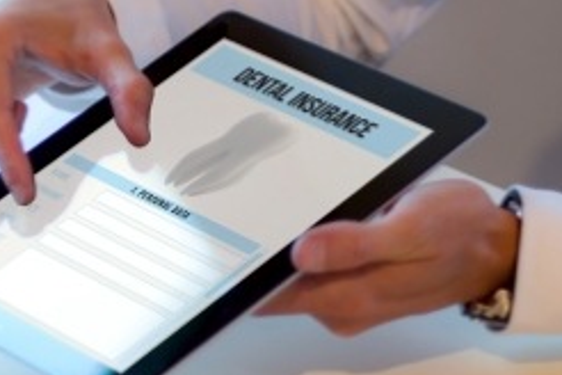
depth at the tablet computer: 1193 mm
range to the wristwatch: 1201 mm
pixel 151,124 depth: 1245 mm
